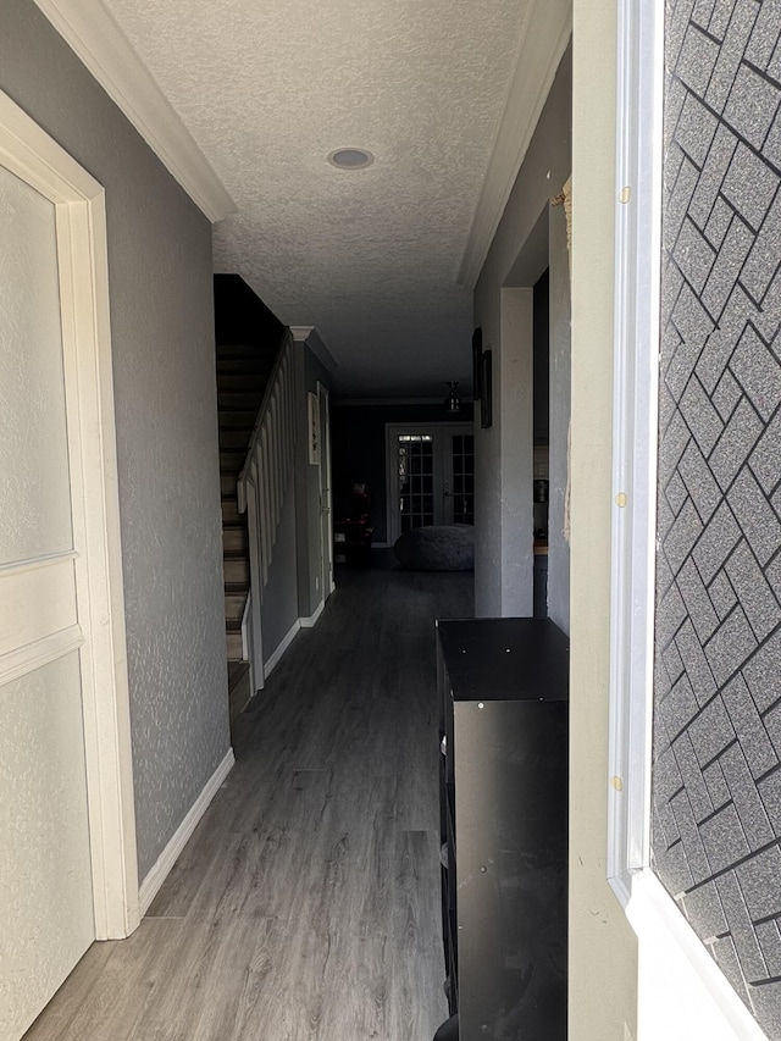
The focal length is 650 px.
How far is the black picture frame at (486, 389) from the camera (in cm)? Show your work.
Endpoints: (486, 350), (486, 428)
True span ≈ 38.5 cm
Span in the image = 428 - 350 = 78 px
Distance = focal length * true span / span in the image = 650 * 38.5 / 78 = 320.8 cm
